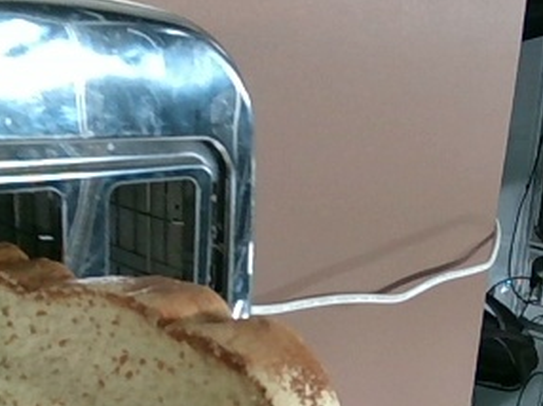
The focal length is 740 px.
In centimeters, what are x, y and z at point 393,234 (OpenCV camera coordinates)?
(11.2, 2.9, 66.5)

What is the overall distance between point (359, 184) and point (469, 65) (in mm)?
179

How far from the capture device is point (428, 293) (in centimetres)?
72.3

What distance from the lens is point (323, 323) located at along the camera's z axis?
0.620m

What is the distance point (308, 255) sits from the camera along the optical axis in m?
0.591

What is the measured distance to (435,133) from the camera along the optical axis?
2.225ft

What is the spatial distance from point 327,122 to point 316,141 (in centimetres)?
1.8

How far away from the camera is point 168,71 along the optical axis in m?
0.252

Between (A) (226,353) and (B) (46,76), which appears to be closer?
(A) (226,353)

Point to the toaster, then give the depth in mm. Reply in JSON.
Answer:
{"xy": [25, 114], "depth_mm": 221}

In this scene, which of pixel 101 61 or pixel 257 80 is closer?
pixel 101 61

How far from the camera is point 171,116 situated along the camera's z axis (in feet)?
0.841

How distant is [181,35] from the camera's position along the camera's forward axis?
0.256 metres

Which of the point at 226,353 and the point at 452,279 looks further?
the point at 452,279

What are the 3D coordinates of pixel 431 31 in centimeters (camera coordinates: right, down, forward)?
(14.0, -14.8, 64.7)

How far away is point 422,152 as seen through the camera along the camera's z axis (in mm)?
669

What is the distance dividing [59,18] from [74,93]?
0.84 inches

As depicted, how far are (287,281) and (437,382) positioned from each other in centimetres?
28.6
